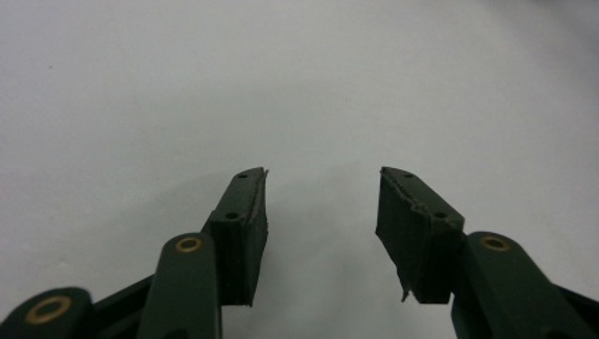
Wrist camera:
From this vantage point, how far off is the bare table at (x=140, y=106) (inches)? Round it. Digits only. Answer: 5
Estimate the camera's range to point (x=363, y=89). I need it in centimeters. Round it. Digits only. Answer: 16
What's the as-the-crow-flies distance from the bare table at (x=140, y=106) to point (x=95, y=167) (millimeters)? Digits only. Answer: 30
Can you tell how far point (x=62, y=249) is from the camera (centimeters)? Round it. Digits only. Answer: 9
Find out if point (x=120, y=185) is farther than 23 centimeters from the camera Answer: no
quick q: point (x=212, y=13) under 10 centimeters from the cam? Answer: no
